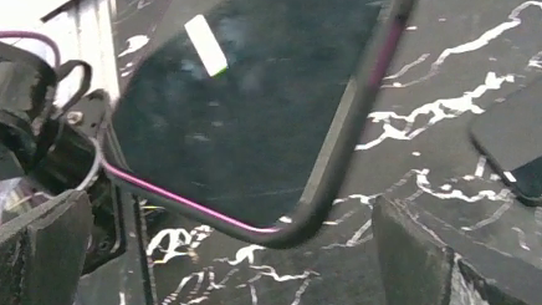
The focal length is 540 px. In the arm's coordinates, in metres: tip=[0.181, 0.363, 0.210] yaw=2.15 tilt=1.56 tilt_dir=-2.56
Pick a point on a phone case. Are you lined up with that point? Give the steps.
Phone case: at (351, 146)
Where the gripper would land if lowered straight down: (228, 202)
Gap right in the image ≈ 0.039 m
Gap up in the image ≈ -0.005 m, after correcting for the viewing angle (in raw pixels, the point is above the landing spot)
Image right, in the arm's axes = (cos(yaw), sin(yaw)) = (cos(2.15), sin(2.15)) = (-0.547, 0.837)
Image up, in the arm's axes = (-sin(yaw), cos(yaw)) = (-0.837, -0.547)
Move = gap right × image right + gap up × image up = 0.039 × (-0.547, 0.837) + (-0.005) × (-0.837, -0.547) = (-0.017, 0.035) m
Goal = tip + move = (0.181, 0.363) + (-0.017, 0.035) = (0.164, 0.398) m
Length of the move = √((-0.017)² + 0.035²) = 0.039 m
Lined up (within 0.02 m)? 0.039 ≥ 0.02, so no
